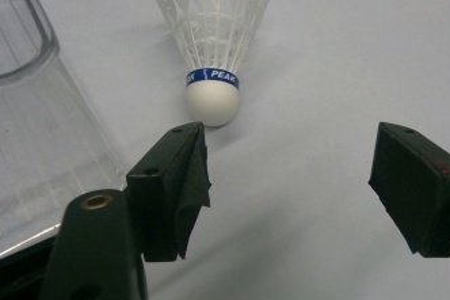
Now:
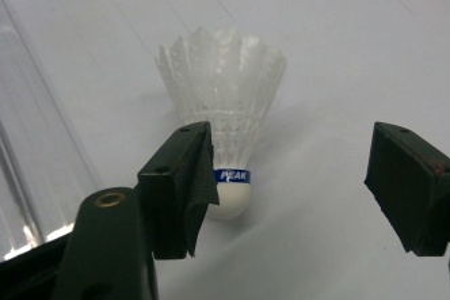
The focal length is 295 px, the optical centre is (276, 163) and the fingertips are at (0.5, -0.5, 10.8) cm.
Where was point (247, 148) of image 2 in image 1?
[236, 59]
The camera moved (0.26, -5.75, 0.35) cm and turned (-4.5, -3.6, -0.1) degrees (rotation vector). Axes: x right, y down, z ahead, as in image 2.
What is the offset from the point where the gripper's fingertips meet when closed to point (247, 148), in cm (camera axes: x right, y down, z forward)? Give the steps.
In image 1: (236, 59)
Lens distortion: small
With the camera's turn undone = (236, 59) rotated by (4.5, 3.6, 0.1) degrees = (254, 33)
Disparity in y = 33 - 148 = -115 px
Pixels from centre = 33 - 163 = -130 px
Depth = (focal length × move down - pixels from centre × move ahead) / disparity = (295 × (-5.75) - (-130) × 0.35) / (-115) = (-1696.25 - (-45.5)) / (-115) = -1650.75 / (-115) = 14.4 cm
Right of the camera = (x - centre x) × depth / focal length = (247 - 276) × 14.4 / 295 = -1.4 cm
Down from the camera = (y - centre y) × depth / focal length = (148 - 163) × 14.4 / 295 = -0.7 cm
Offset = (right, down, depth) - fingertips = (-1.4, -0.7, 14.4) - (0.5, -0.5, 10.8) = (-1.9, -0.2, 3.6) cm
Between the fingers? no
